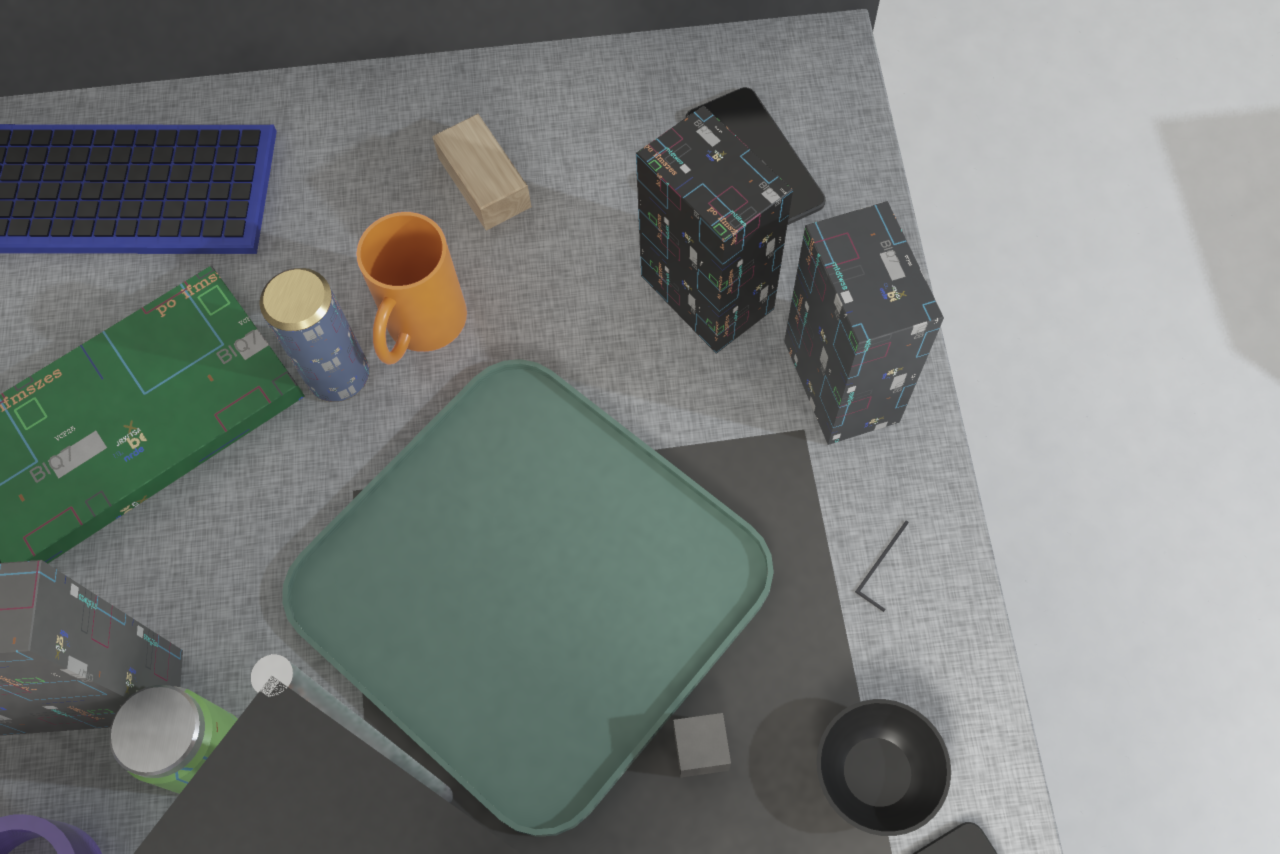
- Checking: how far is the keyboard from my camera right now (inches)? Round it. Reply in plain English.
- The keyboard has a depth from the camera of 43 in.
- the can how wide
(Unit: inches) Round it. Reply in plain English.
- The breadth of the can is about 2 in.
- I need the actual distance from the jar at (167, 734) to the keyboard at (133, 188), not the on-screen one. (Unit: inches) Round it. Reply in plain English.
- A straight line from the jar at (167, 734) to the keyboard at (133, 188) would be 20 in long.
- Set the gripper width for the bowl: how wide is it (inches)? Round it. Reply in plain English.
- The bowl is roughly 4 in across.
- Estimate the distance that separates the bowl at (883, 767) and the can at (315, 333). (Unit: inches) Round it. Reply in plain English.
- As the crow flies, the bowl at (883, 767) to the can at (315, 333) is 21 in.
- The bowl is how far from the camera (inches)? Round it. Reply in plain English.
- The distance from the camera to the bowl is 35 in.
